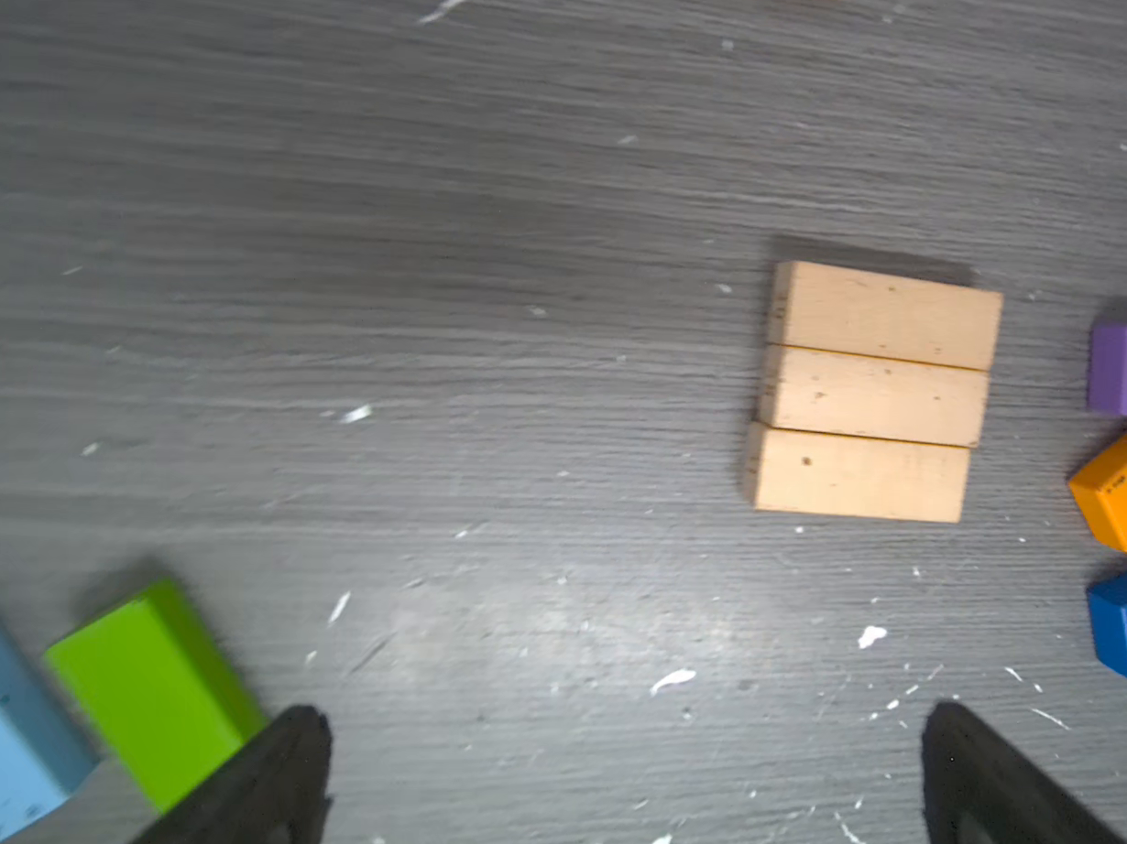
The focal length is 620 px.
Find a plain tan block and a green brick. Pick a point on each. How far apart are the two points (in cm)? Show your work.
Plain tan block: at (806, 471), depth: about 19.8 cm
Green brick: at (147, 674), depth: about 17.1 cm
Difference in the image plane: about 19.9 cm
Depth difference = 19.8 - 17.1 = 2.7 cm
Distance = sqrt(difference in the image plane^2 + depth difference^2) = sqrt(19.9^2 + 2.7^2) = 20.1 cm
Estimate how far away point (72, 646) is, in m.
0.167
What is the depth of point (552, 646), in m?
0.205
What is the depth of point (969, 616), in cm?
23.3
